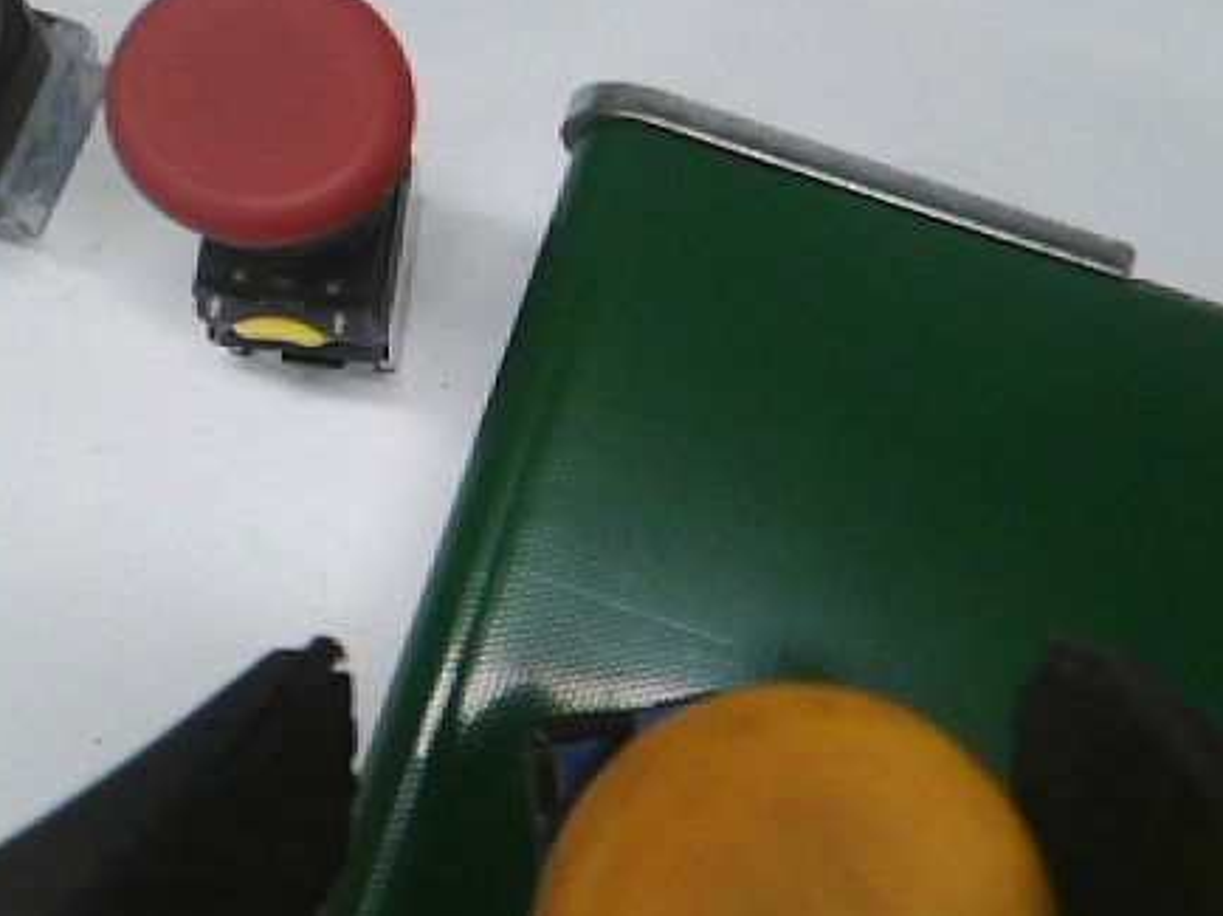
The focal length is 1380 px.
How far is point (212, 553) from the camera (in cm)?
23.6
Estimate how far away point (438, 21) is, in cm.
26.4
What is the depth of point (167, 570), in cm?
23.4
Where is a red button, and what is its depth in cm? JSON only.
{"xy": [257, 85], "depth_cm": 17.7}
